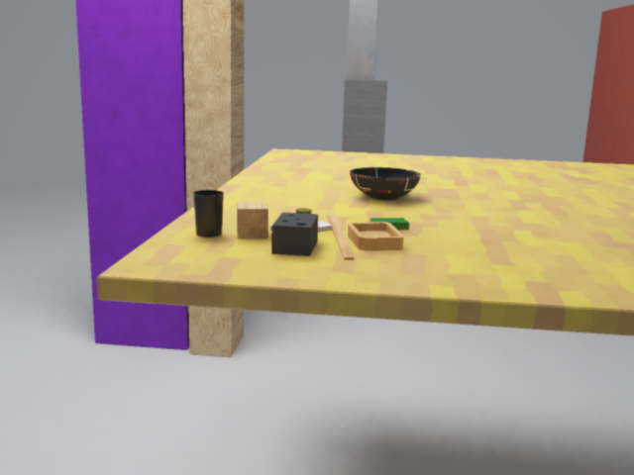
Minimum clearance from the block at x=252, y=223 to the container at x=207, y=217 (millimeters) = 19
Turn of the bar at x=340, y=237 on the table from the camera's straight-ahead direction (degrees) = 5
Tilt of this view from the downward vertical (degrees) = 75
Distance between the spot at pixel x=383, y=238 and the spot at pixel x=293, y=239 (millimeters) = 128
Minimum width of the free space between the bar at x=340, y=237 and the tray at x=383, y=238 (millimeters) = 6
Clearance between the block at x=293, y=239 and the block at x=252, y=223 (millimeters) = 19
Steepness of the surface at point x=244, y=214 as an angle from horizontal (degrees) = 87
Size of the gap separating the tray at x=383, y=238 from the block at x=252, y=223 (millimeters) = 118
